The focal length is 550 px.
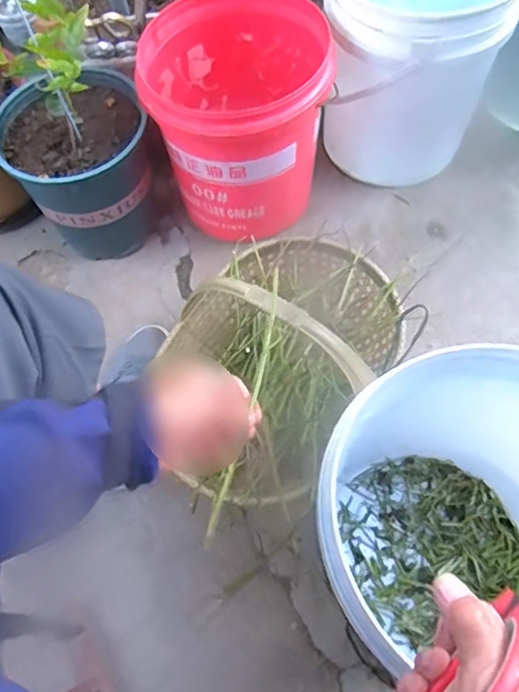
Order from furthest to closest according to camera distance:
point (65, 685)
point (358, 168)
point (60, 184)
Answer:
point (358, 168) → point (60, 184) → point (65, 685)

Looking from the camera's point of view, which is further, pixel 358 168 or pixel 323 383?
pixel 358 168

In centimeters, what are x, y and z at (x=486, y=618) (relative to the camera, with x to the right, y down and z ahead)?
(11.3, 13.6, 29.1)

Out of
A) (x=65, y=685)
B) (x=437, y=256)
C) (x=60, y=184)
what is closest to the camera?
(x=65, y=685)

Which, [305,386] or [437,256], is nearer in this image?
[305,386]

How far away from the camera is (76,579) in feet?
2.62

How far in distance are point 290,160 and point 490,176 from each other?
0.42 meters

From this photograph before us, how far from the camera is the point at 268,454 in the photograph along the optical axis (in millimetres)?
764

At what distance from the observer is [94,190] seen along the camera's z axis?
856 mm

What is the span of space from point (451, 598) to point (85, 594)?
2.076 ft

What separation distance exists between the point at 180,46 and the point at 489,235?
0.64 m

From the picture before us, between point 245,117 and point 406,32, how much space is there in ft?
0.88

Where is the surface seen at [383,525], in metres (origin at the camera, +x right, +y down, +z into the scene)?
(0.174, 0.253, 0.809)

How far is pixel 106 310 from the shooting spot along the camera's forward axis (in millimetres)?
1029

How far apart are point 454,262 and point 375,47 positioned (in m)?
0.38

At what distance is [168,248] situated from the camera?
1.06m

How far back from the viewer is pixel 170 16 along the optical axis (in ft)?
2.86

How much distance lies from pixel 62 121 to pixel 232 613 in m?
0.82

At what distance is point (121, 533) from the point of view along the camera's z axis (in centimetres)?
83.9

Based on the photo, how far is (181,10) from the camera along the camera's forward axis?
874 mm

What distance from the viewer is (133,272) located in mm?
1051

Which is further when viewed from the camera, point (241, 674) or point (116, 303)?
point (116, 303)

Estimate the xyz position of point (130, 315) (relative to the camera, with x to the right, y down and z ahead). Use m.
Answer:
(-0.247, -0.059, 1.025)
